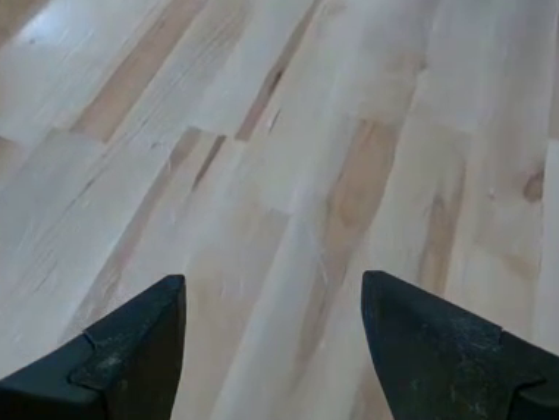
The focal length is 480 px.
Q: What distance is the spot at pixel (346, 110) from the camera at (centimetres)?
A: 33.0
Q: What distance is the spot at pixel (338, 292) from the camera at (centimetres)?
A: 25.9
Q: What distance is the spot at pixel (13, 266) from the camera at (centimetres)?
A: 25.4
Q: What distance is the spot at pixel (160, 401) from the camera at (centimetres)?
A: 8.2
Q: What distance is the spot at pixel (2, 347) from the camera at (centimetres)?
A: 23.0
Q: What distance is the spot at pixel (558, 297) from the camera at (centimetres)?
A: 26.5
